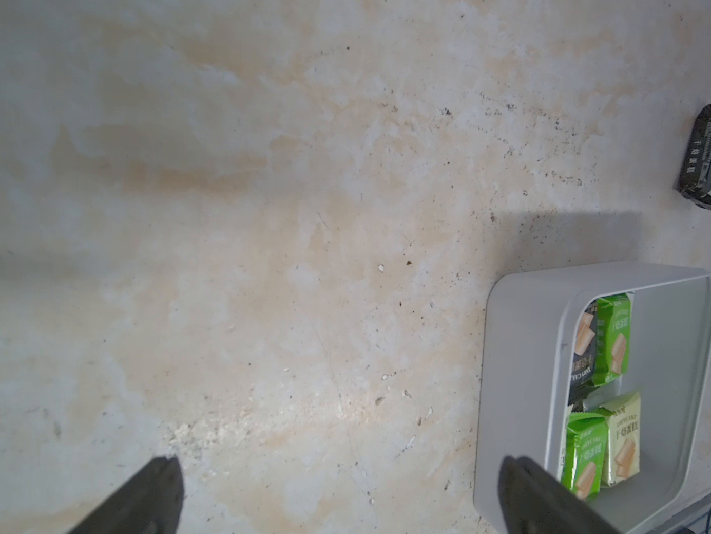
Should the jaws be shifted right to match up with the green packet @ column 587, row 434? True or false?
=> True.
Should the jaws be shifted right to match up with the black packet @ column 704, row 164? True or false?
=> True.
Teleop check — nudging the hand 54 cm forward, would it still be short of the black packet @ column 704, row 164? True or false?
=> False.
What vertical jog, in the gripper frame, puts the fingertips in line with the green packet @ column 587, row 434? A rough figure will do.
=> Down by 0.13 m.
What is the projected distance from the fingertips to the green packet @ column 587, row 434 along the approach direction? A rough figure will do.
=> 0.11 m.
